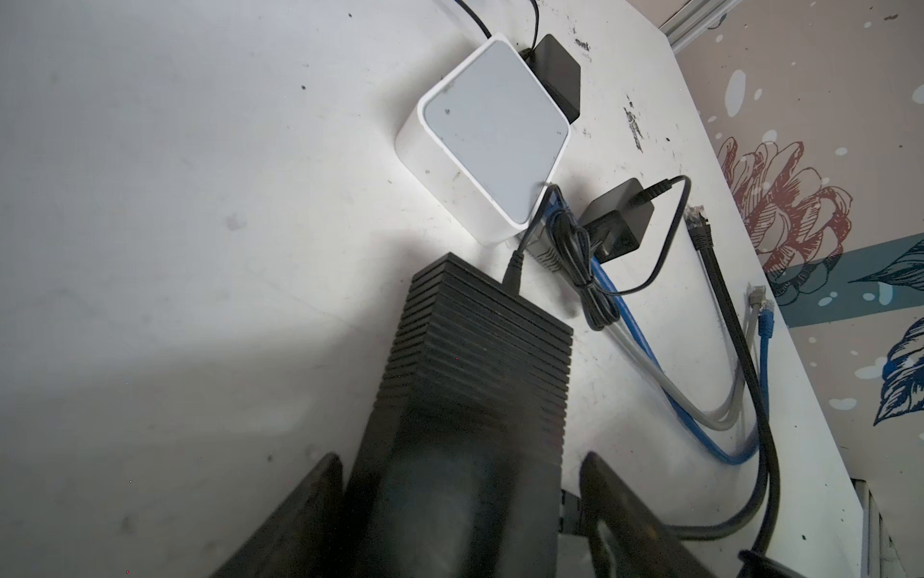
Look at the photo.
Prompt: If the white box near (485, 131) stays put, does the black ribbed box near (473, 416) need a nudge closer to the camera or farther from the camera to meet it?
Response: farther

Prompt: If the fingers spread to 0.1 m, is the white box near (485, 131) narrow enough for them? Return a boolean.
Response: true

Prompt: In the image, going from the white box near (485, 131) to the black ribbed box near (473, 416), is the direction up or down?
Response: down

